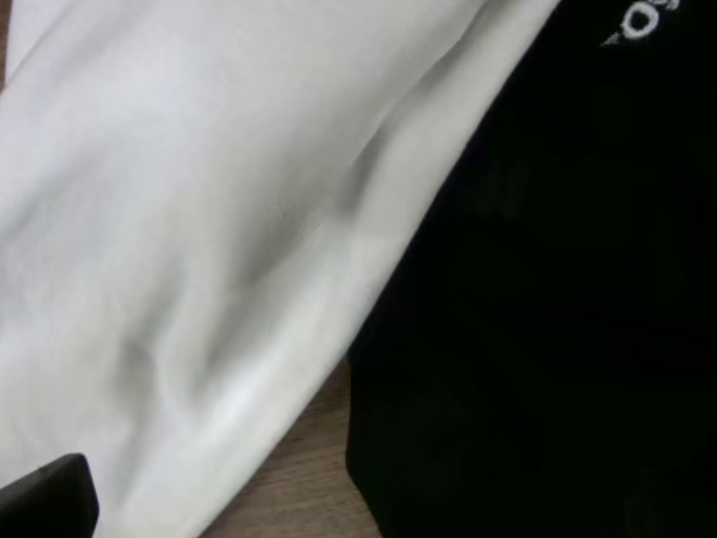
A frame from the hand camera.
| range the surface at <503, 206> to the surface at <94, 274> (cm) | 13.7 |
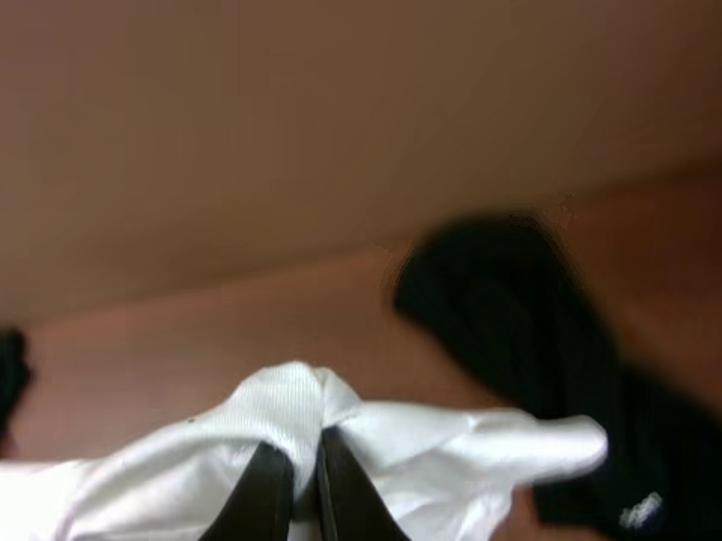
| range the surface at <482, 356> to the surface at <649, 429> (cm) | 14.3 |
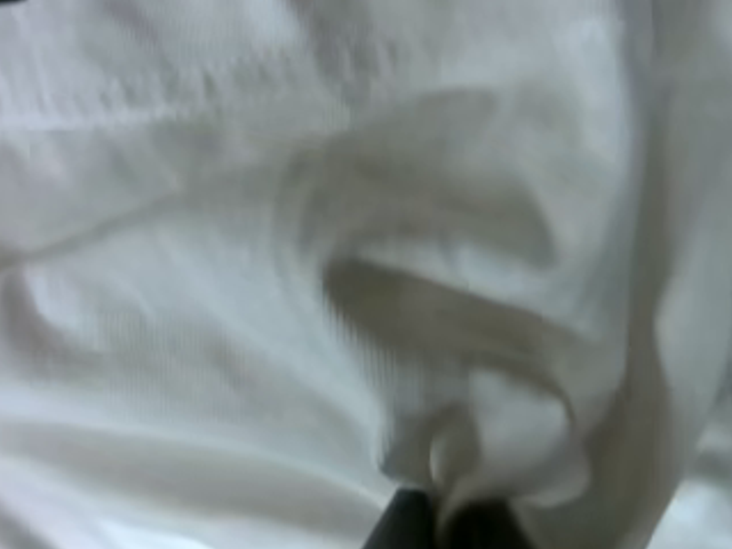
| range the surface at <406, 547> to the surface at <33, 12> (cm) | 14.3 |
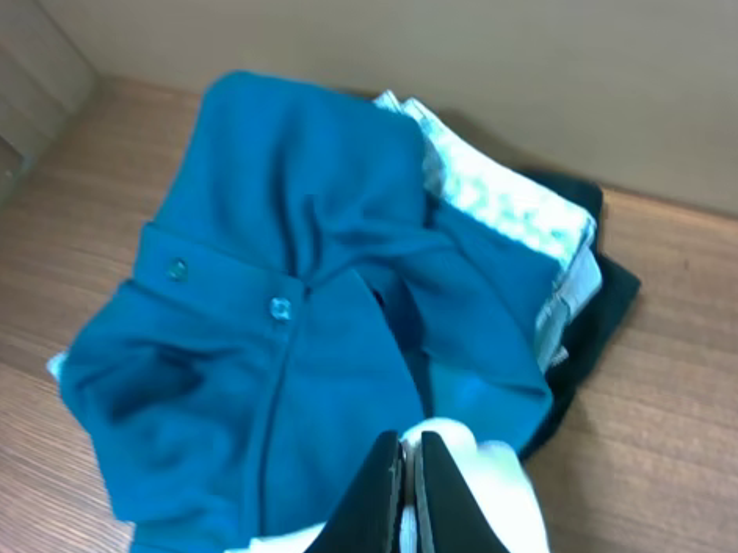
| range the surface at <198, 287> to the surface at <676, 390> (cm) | 28.8 |
